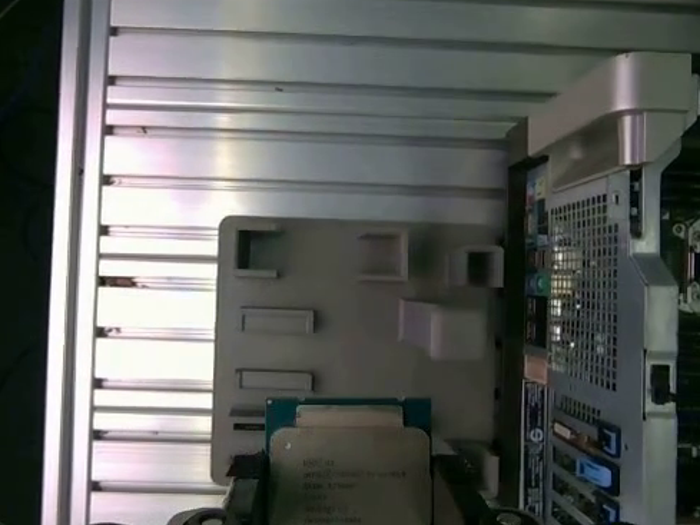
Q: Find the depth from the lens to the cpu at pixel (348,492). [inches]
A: 5.6
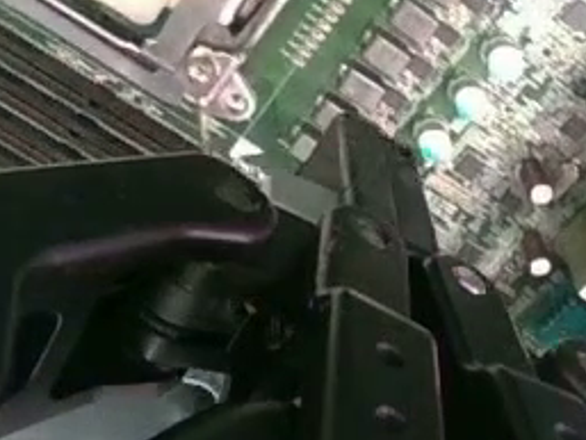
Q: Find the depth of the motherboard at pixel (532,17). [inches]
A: 8.5
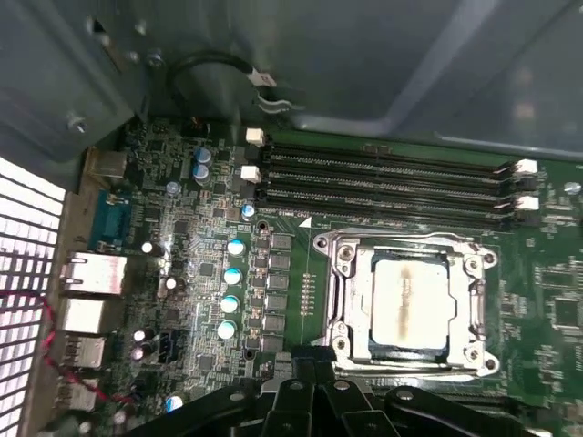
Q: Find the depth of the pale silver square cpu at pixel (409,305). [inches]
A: 7.3
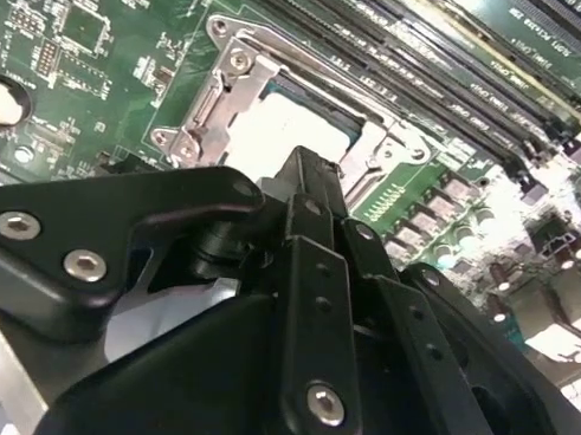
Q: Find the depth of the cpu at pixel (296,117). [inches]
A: 7.3
